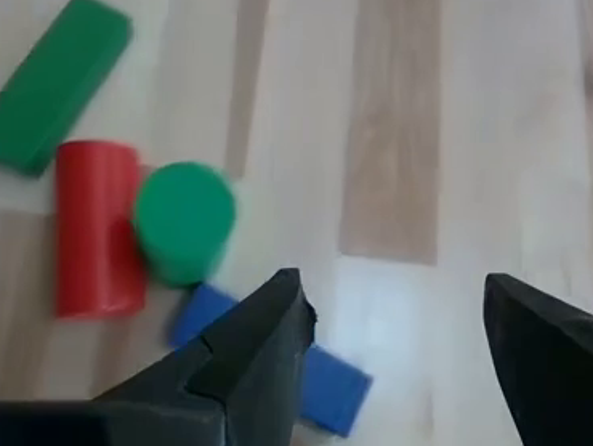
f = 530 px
(1) Toward the green bar in the image: is the green cylinder @ column 186, row 210 moved up or down?
Solution: Up.
(2) Looking across the image horizontally, which side of the red cylinder @ column 101, row 270 are the gripper fingers on?
Solution: Right.
(3) Say right or left: where are the gripper jaws relative to the green bar in the photo?
Solution: Right.
